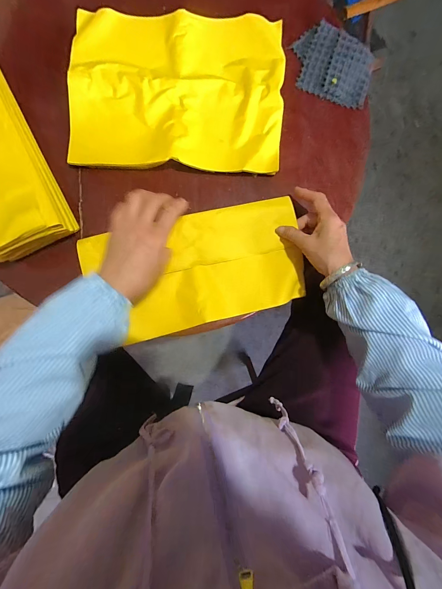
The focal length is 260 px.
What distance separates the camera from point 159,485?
0.23m

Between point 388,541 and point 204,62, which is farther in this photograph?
point 204,62

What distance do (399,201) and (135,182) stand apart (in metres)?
0.99

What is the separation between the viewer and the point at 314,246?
0.39 m

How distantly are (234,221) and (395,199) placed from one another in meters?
0.87

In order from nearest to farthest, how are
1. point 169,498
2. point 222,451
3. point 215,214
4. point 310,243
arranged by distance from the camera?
point 169,498 < point 222,451 < point 310,243 < point 215,214

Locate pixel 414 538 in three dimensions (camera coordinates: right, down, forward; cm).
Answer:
(14.0, 17.7, 19.1)

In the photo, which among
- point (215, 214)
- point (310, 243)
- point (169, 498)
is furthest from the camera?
point (215, 214)

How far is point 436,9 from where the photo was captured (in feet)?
3.53

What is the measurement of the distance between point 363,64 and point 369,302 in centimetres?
44.3

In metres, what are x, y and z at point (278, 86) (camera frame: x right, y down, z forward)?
(0.096, -0.344, 0.436)

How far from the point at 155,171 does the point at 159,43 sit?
0.21 metres

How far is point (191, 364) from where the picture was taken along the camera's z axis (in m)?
0.90

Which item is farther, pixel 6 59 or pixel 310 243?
pixel 6 59

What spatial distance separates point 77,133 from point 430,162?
1207 millimetres

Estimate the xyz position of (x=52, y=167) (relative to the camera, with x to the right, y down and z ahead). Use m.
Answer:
(-0.286, -0.215, 0.446)

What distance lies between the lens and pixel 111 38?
436mm

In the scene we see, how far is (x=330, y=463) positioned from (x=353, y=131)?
517 millimetres

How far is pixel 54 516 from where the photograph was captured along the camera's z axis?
0.20 meters

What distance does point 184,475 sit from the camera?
235 millimetres

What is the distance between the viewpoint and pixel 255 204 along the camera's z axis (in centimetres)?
44.1

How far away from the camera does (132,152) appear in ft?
1.43

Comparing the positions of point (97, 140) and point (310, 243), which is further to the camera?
point (97, 140)
